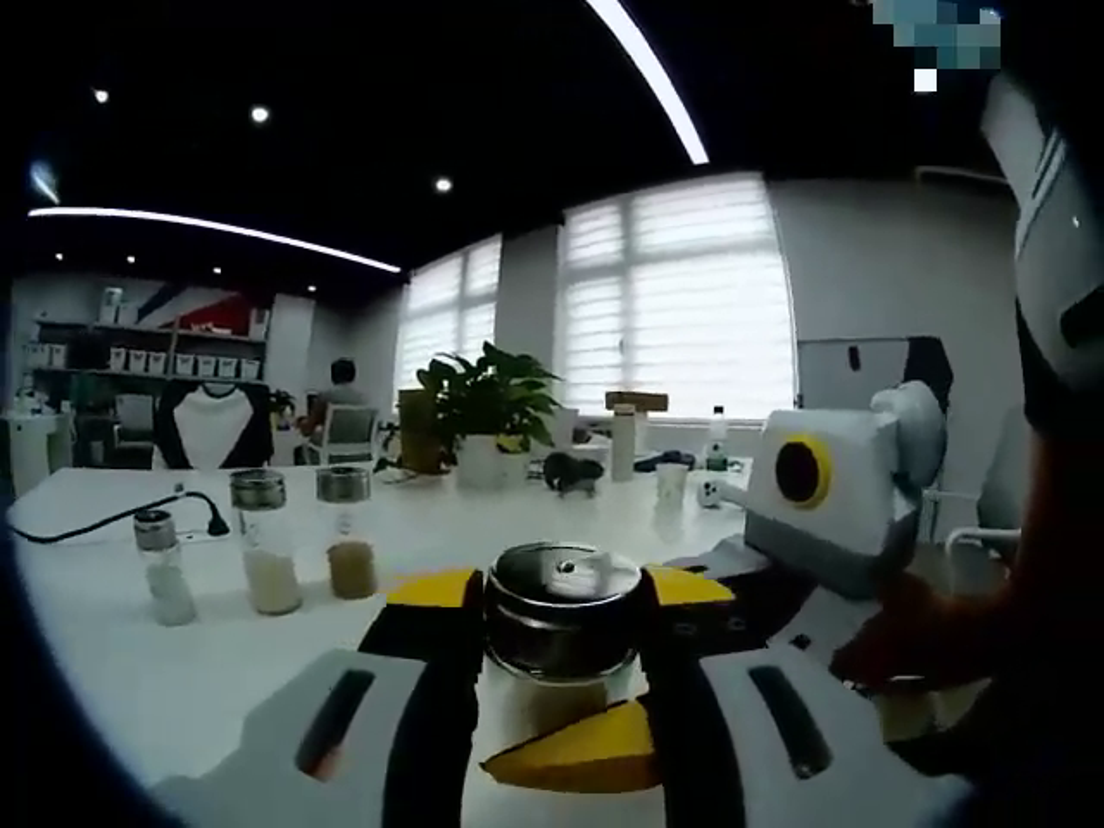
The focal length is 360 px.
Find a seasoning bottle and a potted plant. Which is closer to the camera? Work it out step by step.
Seasoning bottle: pixel (342, 483), depth ≈ 27.8 cm
Potted plant: pixel (492, 397), depth ≈ 86.3 cm
Comparison: 27.8 < 86.3
Closer: seasoning bottle
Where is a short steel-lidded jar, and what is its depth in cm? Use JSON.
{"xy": [561, 604], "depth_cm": 8.2}
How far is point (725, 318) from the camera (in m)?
2.07
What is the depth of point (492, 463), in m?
0.86
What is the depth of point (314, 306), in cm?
420.9
